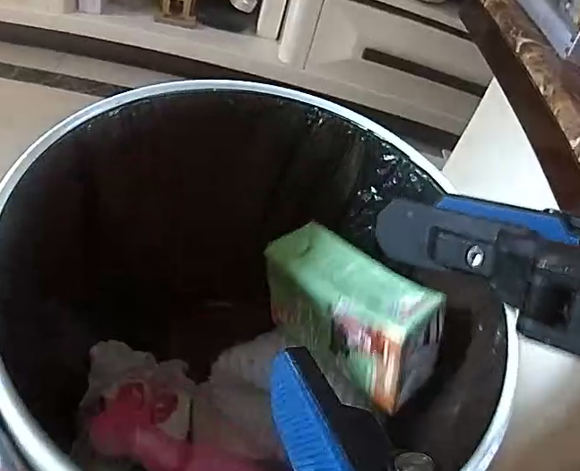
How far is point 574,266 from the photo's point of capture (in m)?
0.11

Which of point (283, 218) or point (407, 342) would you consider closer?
point (407, 342)

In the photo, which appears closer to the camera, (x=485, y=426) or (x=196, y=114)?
(x=485, y=426)

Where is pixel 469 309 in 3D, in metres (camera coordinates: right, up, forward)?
(0.079, -0.031, 0.229)

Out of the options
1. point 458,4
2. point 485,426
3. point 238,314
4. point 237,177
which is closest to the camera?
point 485,426

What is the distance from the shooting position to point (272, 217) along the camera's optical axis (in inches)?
11.37

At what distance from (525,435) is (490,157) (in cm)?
37.4

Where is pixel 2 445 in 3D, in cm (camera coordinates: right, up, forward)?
(-8.2, -6.4, 14.0)

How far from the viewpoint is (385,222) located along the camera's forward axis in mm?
175

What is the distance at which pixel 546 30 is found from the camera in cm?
60.6

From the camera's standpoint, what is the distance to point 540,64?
1.819ft

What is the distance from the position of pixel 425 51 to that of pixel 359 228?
0.82 meters

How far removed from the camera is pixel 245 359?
0.27 m

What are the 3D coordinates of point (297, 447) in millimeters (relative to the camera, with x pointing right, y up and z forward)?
(3, -41, 104)

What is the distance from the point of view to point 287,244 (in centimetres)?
27.2

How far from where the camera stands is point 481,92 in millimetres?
1043

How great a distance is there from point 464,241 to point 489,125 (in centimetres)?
66.4

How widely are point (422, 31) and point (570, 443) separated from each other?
739 millimetres

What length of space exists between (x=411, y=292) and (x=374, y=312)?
0.065 ft

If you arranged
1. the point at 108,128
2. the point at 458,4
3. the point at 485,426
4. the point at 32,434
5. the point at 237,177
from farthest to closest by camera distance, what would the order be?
the point at 458,4
the point at 237,177
the point at 108,128
the point at 485,426
the point at 32,434

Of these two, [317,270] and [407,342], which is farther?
[317,270]

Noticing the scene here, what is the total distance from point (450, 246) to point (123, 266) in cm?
18.0

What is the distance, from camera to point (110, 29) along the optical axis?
0.98 metres
